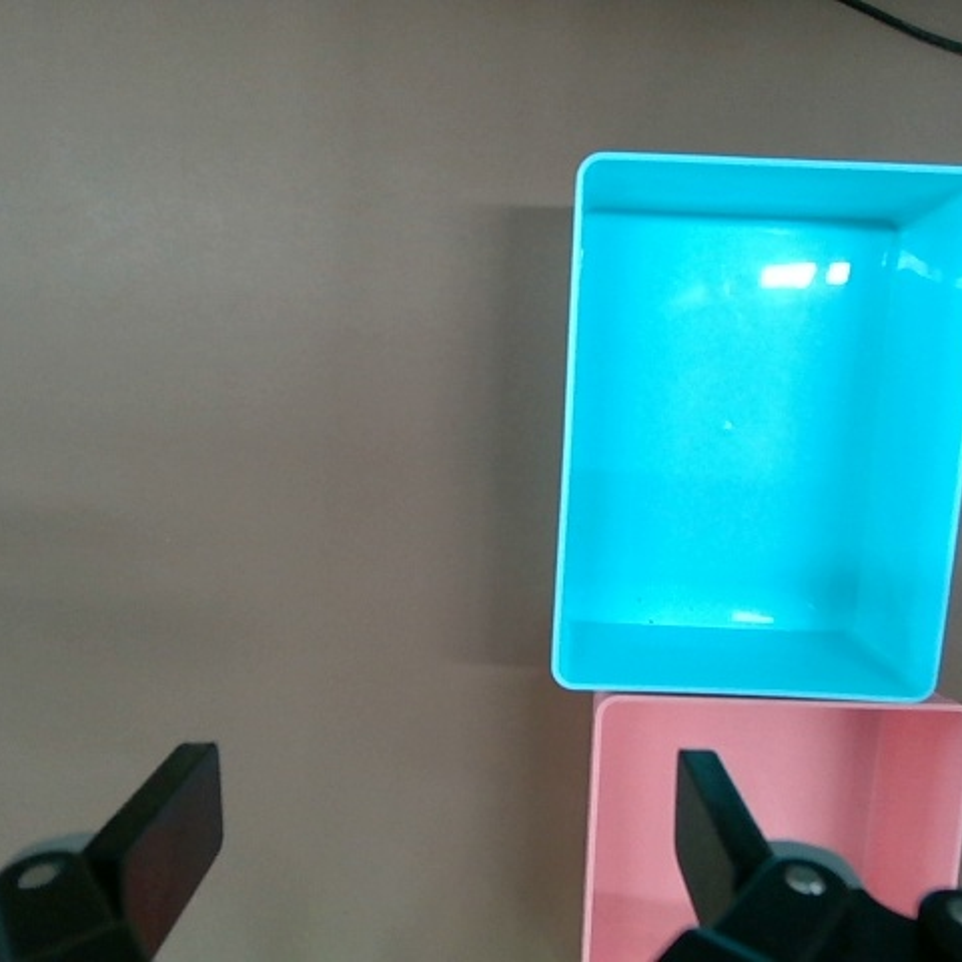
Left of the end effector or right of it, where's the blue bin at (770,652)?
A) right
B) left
A
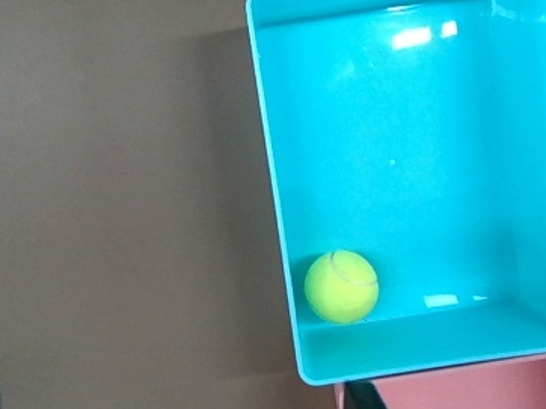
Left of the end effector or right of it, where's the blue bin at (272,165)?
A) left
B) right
B
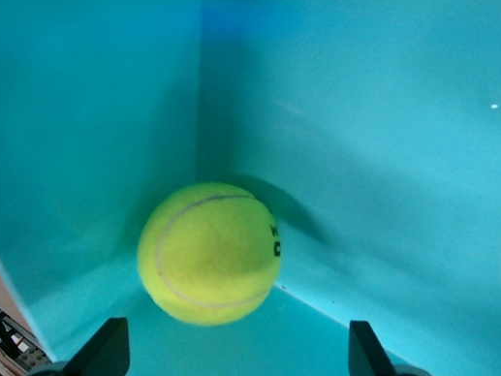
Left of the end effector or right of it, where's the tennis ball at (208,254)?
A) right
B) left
B
